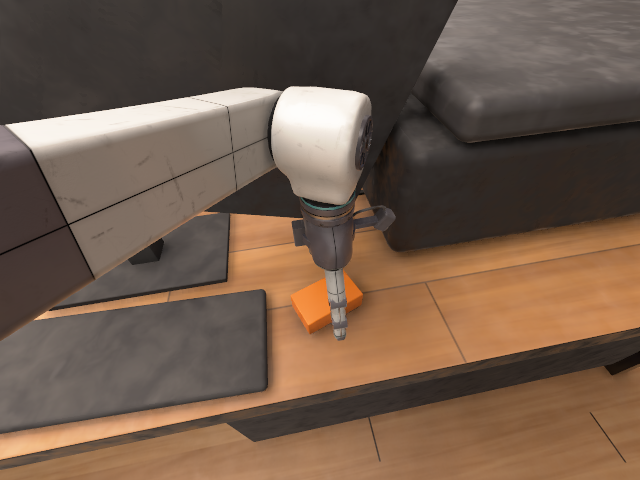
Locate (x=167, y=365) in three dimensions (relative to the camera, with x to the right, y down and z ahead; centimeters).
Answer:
(-21.5, 17.7, 40.2)

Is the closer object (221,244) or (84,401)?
(84,401)

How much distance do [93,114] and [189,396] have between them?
35.7cm

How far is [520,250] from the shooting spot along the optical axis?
0.540 metres

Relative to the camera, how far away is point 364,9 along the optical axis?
30.8cm

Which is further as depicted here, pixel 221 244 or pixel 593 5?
pixel 593 5

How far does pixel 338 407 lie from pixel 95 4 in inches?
34.85

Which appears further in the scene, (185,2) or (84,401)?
(84,401)

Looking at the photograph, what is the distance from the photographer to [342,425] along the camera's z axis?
0.990 m

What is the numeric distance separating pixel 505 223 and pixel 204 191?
526 millimetres

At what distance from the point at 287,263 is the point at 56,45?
0.399 meters

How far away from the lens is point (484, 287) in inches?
19.27

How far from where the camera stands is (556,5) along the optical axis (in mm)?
663

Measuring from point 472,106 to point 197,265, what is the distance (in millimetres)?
495

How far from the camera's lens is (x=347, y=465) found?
91.6 cm

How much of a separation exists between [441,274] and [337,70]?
36.9 centimetres

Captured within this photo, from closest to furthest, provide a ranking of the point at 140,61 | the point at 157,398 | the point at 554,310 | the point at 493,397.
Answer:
the point at 140,61
the point at 157,398
the point at 554,310
the point at 493,397

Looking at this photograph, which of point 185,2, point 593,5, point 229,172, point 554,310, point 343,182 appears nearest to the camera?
point 229,172

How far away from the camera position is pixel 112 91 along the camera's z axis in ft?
1.005

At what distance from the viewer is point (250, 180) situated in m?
0.237

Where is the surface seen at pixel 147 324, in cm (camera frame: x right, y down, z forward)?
(-26.8, 13.2, 44.5)

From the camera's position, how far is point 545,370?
3.010ft

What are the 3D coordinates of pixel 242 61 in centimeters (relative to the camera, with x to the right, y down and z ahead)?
(-8.6, -19.7, 31.5)
